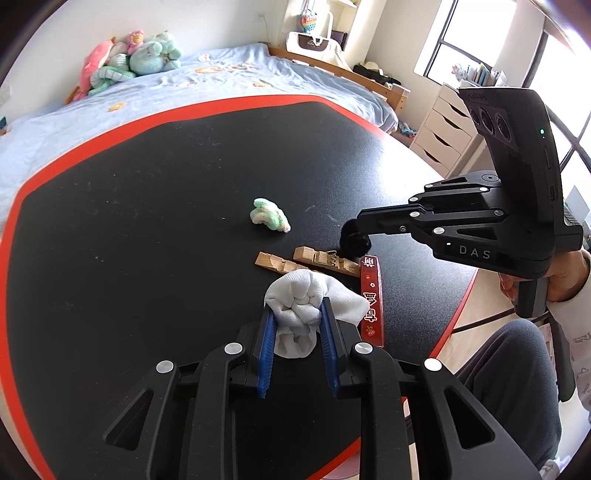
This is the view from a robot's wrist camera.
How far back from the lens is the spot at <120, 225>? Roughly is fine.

around 17 centimeters

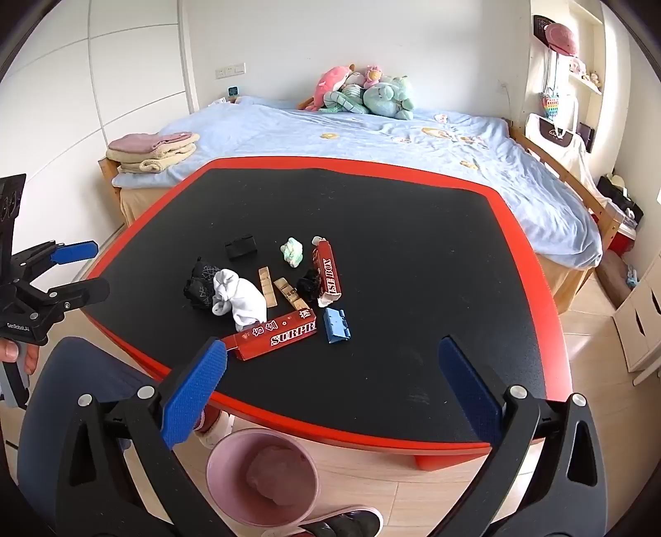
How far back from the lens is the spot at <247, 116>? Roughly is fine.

around 109 centimeters

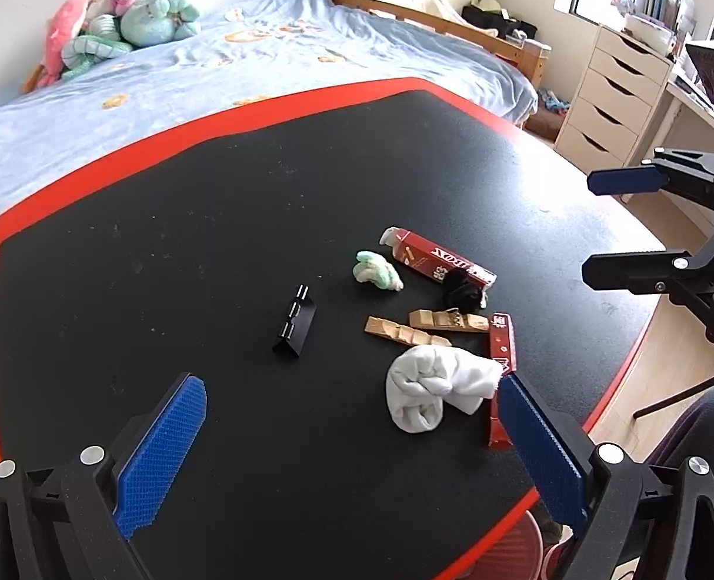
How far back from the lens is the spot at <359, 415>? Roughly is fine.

around 21 centimeters

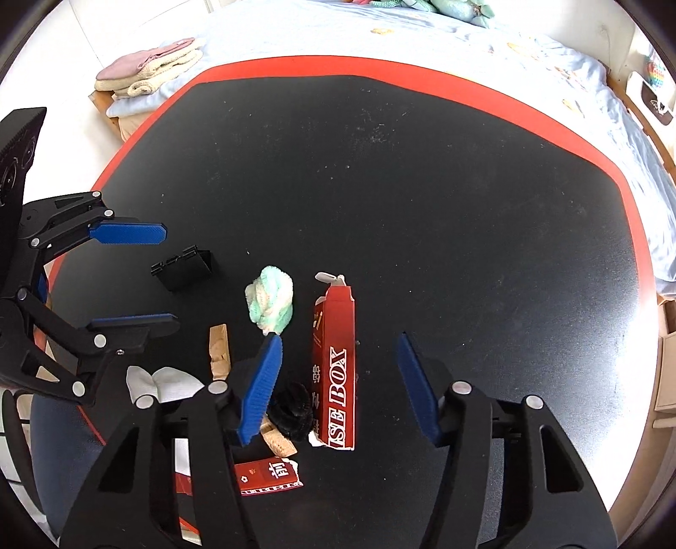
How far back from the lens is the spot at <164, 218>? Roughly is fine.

around 19 centimeters

